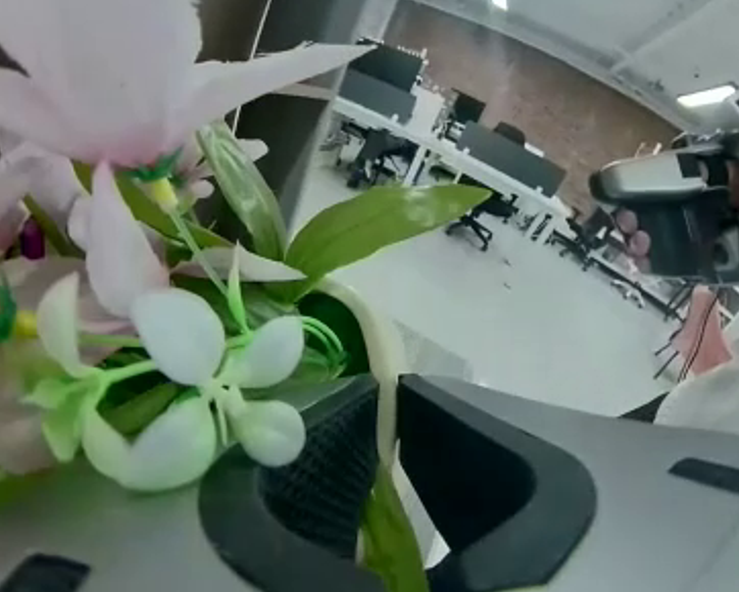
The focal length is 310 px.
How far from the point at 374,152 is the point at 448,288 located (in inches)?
56.26

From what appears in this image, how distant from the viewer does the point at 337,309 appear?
12.5 centimetres

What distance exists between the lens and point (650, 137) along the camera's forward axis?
3104mm

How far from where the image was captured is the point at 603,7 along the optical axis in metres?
1.772

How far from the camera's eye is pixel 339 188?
2.602 m

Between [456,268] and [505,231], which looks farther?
[505,231]

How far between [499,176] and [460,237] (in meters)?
0.919

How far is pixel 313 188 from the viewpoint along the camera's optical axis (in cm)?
243.7

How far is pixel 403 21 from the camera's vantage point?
3.630 metres

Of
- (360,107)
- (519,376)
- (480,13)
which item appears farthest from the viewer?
(480,13)

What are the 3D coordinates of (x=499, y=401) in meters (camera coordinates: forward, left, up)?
(0.090, -0.038, -0.033)

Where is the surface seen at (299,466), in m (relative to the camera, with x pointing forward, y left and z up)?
(0.074, 0.017, -0.042)

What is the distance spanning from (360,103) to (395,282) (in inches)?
57.07

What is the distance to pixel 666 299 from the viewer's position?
3236 mm

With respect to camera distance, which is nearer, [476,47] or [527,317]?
[527,317]

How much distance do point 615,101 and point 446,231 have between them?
3.566 m

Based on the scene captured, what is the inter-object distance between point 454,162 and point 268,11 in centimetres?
190.9

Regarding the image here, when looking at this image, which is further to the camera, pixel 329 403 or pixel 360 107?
pixel 360 107

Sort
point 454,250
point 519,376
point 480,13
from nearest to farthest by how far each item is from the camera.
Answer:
point 519,376
point 454,250
point 480,13

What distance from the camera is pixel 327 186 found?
2.562 m

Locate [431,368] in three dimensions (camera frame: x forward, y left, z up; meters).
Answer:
(0.448, -0.089, -0.106)

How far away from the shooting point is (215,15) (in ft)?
0.724

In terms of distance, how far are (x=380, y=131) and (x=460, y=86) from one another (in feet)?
8.349
